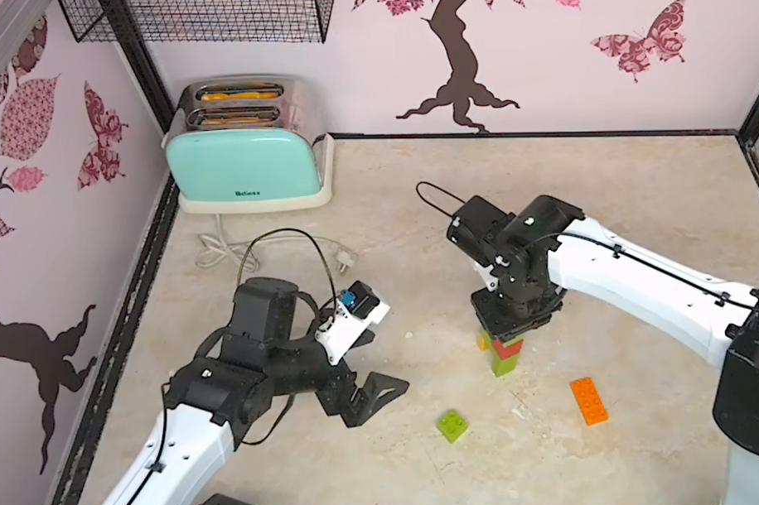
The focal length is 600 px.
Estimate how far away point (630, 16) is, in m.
1.079
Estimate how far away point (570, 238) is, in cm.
58.3
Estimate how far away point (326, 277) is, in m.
0.627
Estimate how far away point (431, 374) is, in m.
0.910
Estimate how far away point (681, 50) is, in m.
1.136
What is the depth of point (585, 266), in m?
0.564
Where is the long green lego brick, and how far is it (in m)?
(504, 368), 0.904 m
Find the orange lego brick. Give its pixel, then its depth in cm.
(592, 407), 87.8 cm
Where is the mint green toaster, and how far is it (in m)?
(251, 136), 1.010 m
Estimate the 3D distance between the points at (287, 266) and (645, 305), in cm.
67.5
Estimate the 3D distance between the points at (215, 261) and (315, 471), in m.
0.400
